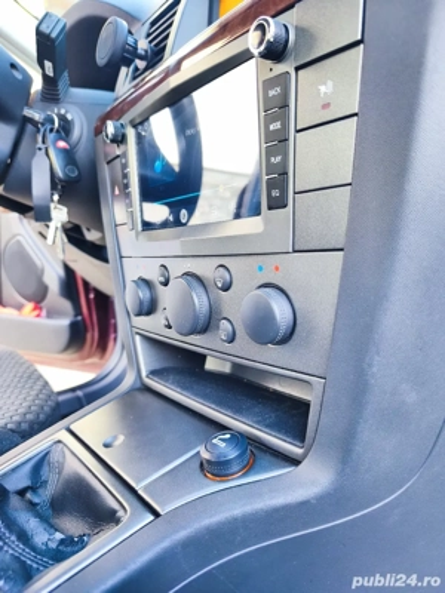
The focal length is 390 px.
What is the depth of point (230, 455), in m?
0.237
